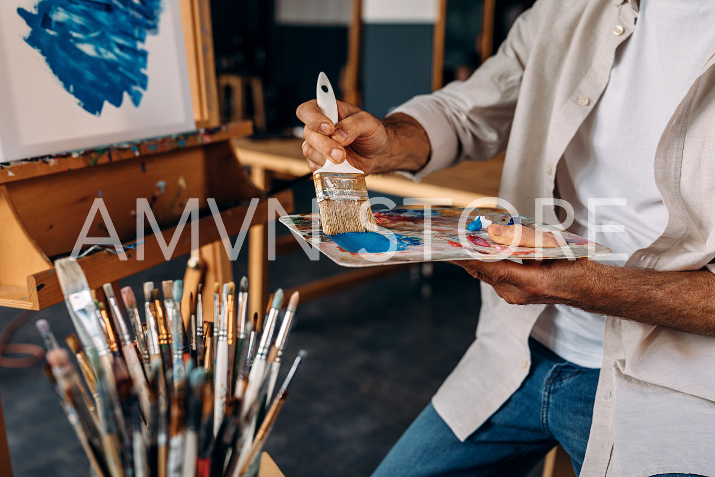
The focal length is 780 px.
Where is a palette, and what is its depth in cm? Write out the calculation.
Position in the image: (431, 244)
Endpoints: (282, 221), (608, 250)
Apparent size = √((608 - 282)² + (250 - 221)²) = 327 px
Physical size ≈ 37.0 cm
Depth = focal length × physical size / apparent size = 780 × 37.0 / 327 = 88.3 cm
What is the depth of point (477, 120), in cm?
124.1
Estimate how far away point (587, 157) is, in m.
1.16
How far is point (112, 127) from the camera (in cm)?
110.2
